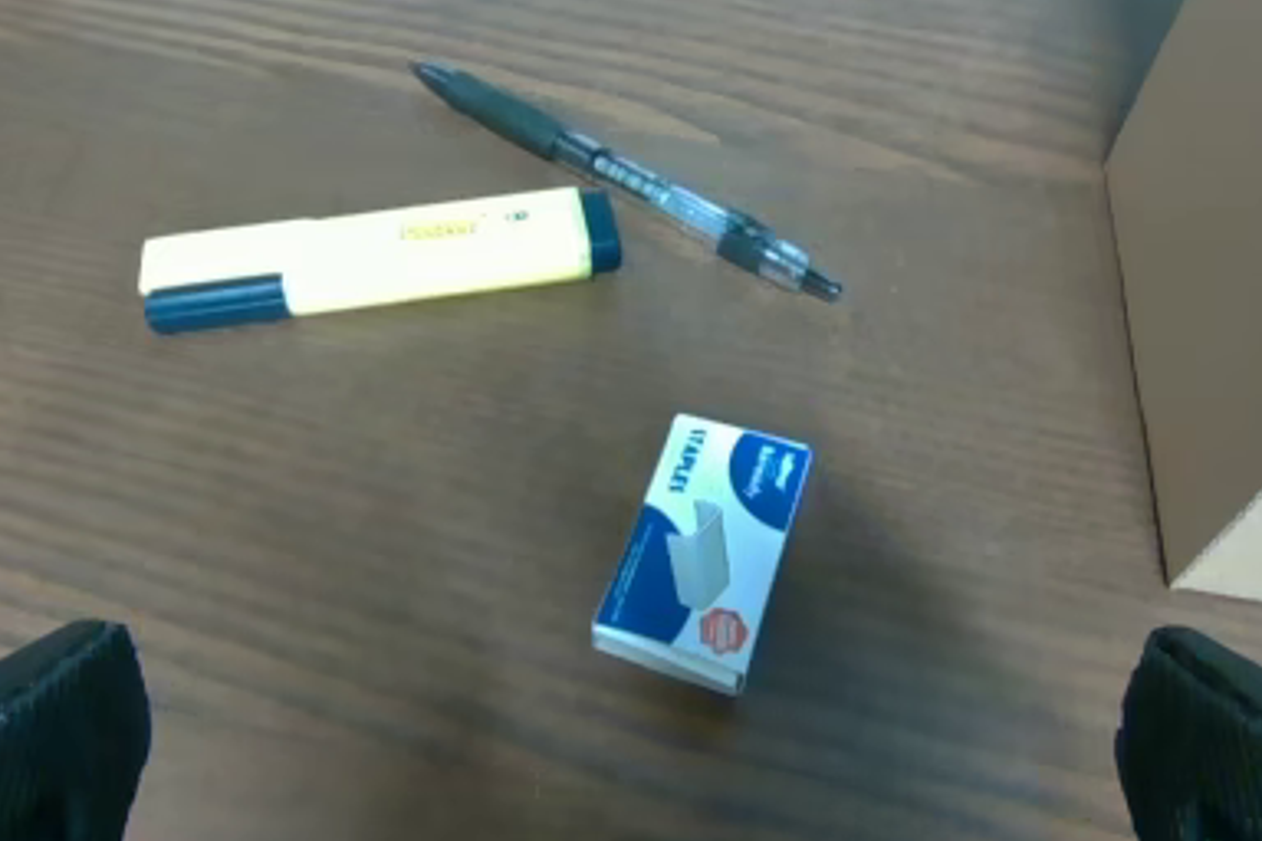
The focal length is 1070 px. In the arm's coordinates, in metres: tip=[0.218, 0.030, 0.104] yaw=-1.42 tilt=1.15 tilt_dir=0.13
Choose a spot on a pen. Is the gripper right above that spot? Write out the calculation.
Pen: pixel (744, 241)
Going straight down, the gripper lands: below the picture
Gap right in the picture ≈ 0.036 m
Gap up in the picture ≈ 0.156 m
Picture right, in the arm's axes = (cos(yaw), sin(yaw)) = (cos(-1.42), sin(-1.42)) = (0.150, -0.989)
Picture up, in the arm's axes = (-sin(yaw), cos(yaw)) = (0.989, 0.150)
Move = gap right × picture right + gap up × picture up = 0.036 × (0.150, -0.989) + 0.156 × (0.989, 0.150) = (0.160, -0.012) m
Target = tip + move = (0.218, 0.030) + (0.160, -0.012) = (0.378, 0.018) m
Distance to move = √(0.160² + (-0.012)²) = 0.160 m
Lined up (within 0.02 m)? 0.160 ≥ 0.02, so no
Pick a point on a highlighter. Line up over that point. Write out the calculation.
Highlighter: pixel (511, 241)
Going straight down, the gripper lands: below the picture
Gap right in the picture ≈ -0.024 m
Gap up in the picture ≈ 0.148 m
Picture right, in the arm's axes = (cos(yaw), sin(yaw)) = (cos(-1.42), sin(-1.42)) = (0.150, -0.989)
Picture up, in the arm's axes = (-sin(yaw), cos(yaw)) = (0.989, 0.150)
Move = gap right × picture right + gap up × picture up = -0.024 × (0.150, -0.989) + 0.148 × (0.989, 0.150) = (0.143, 0.046) m
Target = tip + move = (0.218, 0.030) + (0.143, 0.046) = (0.361, 0.076) m
Distance to move = √(0.143² + 0.046²) = 0.150 m
Lined up before moving (within 0.02 m)? 0.150 ≥ 0.02, so no
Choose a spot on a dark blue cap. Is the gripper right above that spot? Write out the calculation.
Dark blue cap: pixel (228, 303)
Going straight down, the gripper lands: below the picture
Gap right in the picture ≈ -0.091 m
Gap up in the picture ≈ 0.129 m
Picture right, in the arm's axes = (cos(yaw), sin(yaw)) = (cos(-1.42), sin(-1.42)) = (0.150, -0.989)
Picture up, in the arm's axes = (-sin(yaw), cos(yaw)) = (0.989, 0.150)
Move = gap right × picture right + gap up × picture up = -0.091 × (0.150, -0.989) + 0.129 × (0.989, 0.150) = (0.114, 0.109) m
Target = tip + move = (0.218, 0.030) + (0.114, 0.109) = (0.332, 0.139) m
Distance to move = √(0.114² + 0.109²) = 0.158 m
Lined up (within 0.02 m)? 0.158 ≥ 0.02, so no
